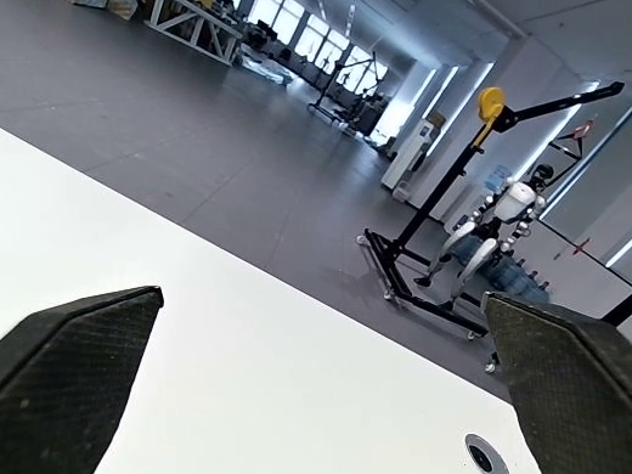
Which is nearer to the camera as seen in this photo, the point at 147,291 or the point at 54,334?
the point at 54,334

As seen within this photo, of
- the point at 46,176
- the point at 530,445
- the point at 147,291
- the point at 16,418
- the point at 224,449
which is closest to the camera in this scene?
the point at 16,418

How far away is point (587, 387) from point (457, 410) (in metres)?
0.442

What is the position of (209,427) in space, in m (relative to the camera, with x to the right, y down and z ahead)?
(-0.076, 0.136, 0.257)

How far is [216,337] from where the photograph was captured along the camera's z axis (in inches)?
13.15

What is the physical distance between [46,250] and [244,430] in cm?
22.3

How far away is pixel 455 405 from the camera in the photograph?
441 mm

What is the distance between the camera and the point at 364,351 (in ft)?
1.426

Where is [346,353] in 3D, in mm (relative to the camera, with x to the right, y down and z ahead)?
(36, 134, 414)

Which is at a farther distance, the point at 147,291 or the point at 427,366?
the point at 427,366

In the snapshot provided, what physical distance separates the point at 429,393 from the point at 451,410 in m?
0.032

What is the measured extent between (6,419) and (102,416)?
0.027m

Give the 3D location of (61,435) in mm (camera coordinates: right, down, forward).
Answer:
(-43, 34, 62)

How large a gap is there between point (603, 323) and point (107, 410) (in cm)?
10.0

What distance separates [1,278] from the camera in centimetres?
27.5

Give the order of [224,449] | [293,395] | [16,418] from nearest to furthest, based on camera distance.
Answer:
[16,418] → [224,449] → [293,395]

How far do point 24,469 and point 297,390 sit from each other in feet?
0.970

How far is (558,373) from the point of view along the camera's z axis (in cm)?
6.5

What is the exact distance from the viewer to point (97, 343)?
74 mm

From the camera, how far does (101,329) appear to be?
75mm

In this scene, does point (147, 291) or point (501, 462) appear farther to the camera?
point (501, 462)

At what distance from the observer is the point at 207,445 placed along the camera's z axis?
0.246 metres

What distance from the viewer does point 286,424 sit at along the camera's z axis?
29.2 cm
